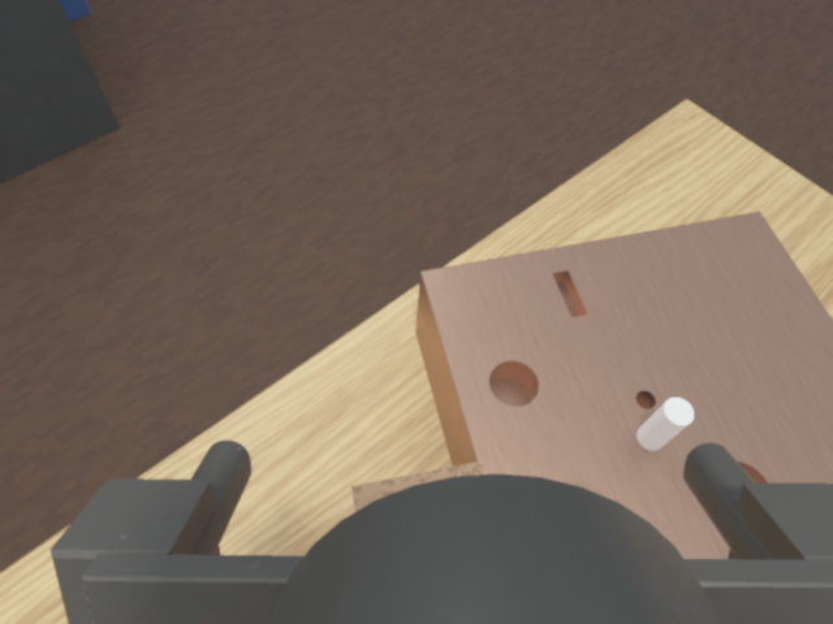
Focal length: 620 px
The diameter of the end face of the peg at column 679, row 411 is 0.013 m.
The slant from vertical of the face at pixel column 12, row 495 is 90°.
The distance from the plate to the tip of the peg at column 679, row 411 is 0.034 m.
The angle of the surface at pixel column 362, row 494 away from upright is 42°.
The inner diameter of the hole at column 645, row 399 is 0.010 m.
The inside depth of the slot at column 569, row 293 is 0.010 m.
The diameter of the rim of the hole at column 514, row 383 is 0.025 m.
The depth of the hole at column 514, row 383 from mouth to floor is 0.022 m.
